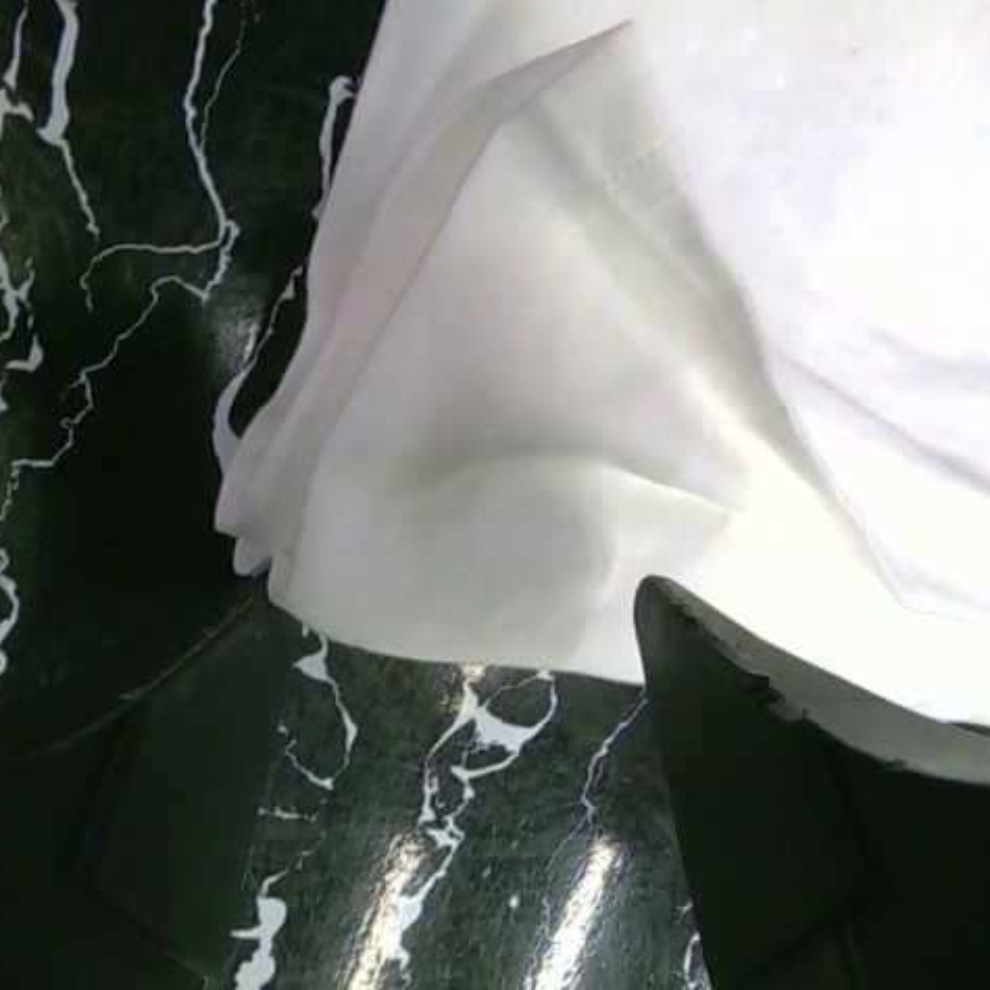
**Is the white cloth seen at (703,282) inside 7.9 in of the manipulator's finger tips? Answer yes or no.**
Yes.

